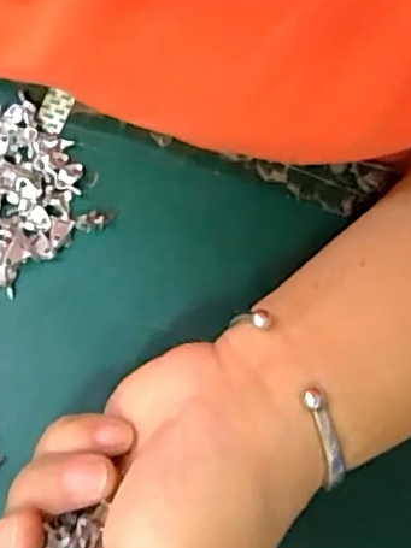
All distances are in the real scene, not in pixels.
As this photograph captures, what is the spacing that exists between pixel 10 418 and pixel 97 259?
6.7cm

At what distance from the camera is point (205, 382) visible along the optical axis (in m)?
0.220

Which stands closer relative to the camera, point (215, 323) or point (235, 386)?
point (235, 386)

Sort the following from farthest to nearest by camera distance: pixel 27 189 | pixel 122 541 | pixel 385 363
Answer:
pixel 27 189 > pixel 385 363 > pixel 122 541

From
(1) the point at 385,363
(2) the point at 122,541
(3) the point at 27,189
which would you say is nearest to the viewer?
(2) the point at 122,541

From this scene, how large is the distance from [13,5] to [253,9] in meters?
0.085

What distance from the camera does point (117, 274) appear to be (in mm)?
283

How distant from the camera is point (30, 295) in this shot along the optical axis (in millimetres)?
278

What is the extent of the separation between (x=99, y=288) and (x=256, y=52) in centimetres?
12.5

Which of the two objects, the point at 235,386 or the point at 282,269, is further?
the point at 282,269

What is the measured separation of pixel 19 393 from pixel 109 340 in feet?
0.126

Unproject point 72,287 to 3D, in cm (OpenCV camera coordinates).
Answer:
(-5.3, 0.5, 28.1)

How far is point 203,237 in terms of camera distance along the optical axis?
28.6 cm

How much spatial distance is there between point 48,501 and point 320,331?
0.095m

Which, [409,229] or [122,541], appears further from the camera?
[409,229]

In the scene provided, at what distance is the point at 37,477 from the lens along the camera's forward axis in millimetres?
224

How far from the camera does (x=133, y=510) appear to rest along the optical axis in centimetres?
20.4

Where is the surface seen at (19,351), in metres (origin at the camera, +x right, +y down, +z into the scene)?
(-0.071, 0.029, 0.274)

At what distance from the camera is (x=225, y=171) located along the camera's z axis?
29.3 centimetres

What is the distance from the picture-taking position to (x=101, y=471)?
0.220 m

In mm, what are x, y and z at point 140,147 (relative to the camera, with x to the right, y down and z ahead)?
(-27, -53, 293)

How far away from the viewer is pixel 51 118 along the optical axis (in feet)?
0.960

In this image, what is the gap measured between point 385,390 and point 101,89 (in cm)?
13.0
